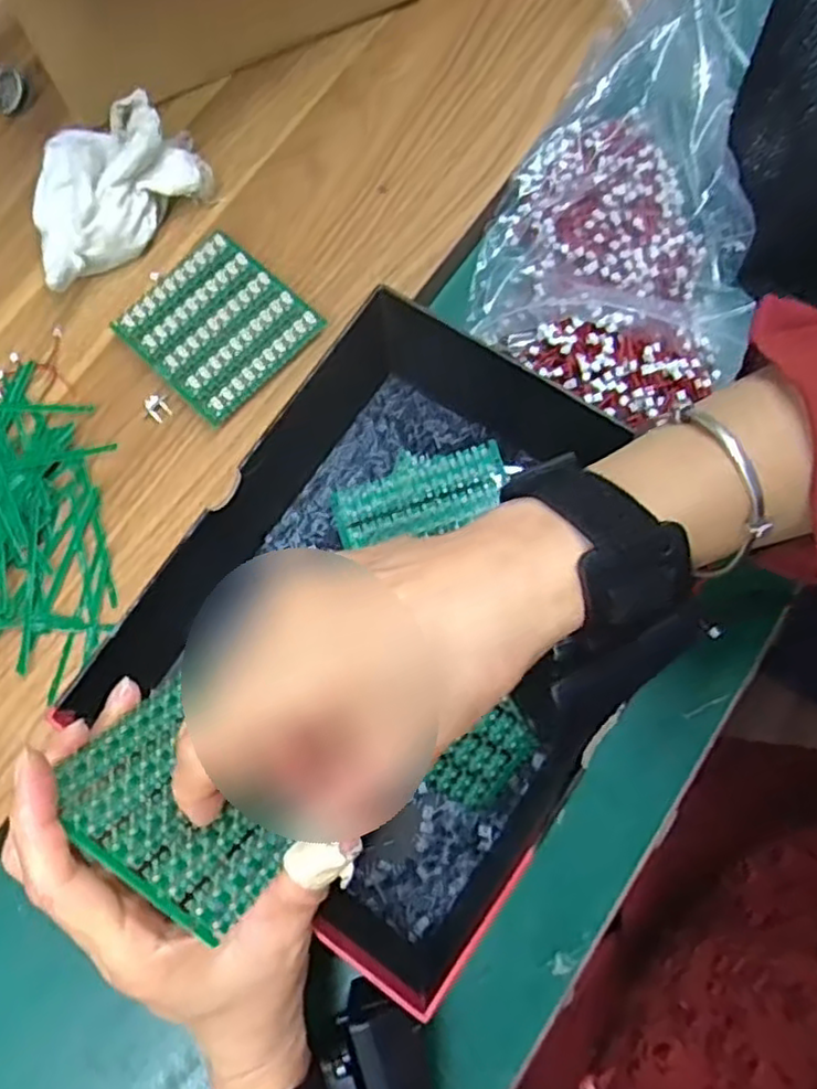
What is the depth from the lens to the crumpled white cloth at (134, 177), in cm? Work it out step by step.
Edge pixels: (41, 260), (211, 167)
Actual span across the view ≈ 10.6 cm
Apparent span = √((211 − 41)² + (260 − 167)²) = 194 px
Focal length ≈ 770 px
Depth = focal length × actual span ÷ apparent span = 770 × 10.6 ÷ 194 = 42.1 cm
